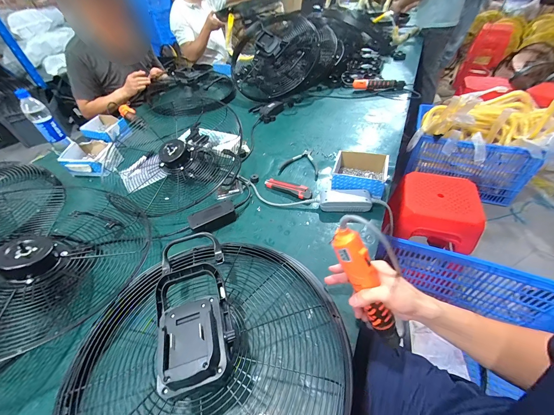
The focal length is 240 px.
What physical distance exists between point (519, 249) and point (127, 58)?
2.225 meters

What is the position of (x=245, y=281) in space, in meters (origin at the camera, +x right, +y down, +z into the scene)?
(-0.065, 0.154, 0.506)

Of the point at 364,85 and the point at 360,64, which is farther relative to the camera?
the point at 360,64

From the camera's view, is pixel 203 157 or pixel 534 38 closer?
pixel 203 157

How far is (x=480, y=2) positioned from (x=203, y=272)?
8.068ft

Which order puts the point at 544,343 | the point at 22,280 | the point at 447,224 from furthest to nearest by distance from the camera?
the point at 447,224 → the point at 22,280 → the point at 544,343

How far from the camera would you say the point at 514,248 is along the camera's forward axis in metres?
1.275

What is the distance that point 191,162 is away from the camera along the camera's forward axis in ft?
2.442

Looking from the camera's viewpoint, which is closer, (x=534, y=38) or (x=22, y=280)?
(x=22, y=280)

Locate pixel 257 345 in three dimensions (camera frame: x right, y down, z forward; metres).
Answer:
(-0.034, 0.242, 0.425)

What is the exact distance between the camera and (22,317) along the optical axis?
16.93 inches

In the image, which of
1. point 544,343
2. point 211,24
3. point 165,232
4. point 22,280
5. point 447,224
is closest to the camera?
point 544,343

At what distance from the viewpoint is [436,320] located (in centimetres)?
35.9

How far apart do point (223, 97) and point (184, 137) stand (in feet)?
1.463

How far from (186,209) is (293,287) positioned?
380 mm

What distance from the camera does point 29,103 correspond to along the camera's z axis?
0.765m

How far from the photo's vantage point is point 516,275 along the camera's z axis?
2.605 feet

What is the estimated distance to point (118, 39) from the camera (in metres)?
1.161

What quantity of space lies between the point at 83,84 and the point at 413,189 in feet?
5.063

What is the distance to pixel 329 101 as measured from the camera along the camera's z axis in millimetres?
1085

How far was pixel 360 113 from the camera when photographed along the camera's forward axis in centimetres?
96.2

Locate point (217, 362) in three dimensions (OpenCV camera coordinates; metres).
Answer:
(-0.079, 0.206, 0.321)

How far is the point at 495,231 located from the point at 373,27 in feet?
4.211
